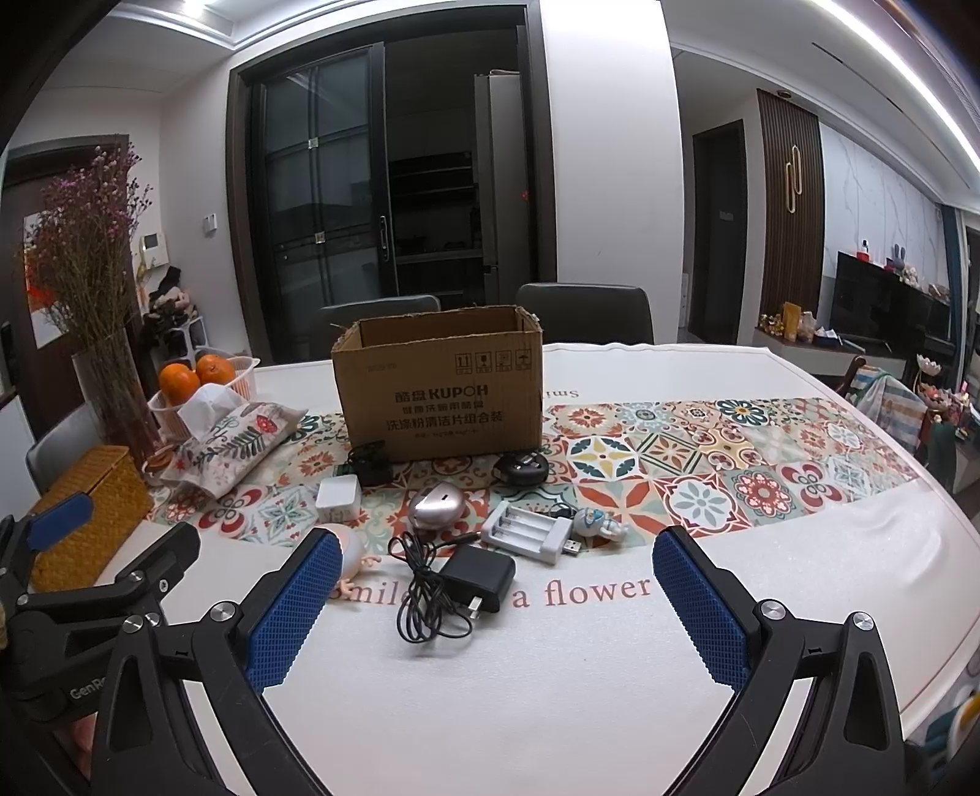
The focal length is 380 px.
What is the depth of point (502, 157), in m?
1.423
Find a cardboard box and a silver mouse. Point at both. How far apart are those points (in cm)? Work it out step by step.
Cardboard box: pixel (437, 385), depth ≈ 39.7 cm
Silver mouse: pixel (437, 507), depth ≈ 33.6 cm
Gap in the image plane ≈ 11.7 cm
Depth gap = 39.7 - 33.6 = 6.1 cm
Straight-line distance = √(gap in the image plane² + depth gap²) = √(11.7² + 6.1²) = 13.2 cm
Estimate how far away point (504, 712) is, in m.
0.191
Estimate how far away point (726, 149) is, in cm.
209.5
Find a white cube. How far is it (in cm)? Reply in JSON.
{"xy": [338, 498], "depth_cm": 35.7}
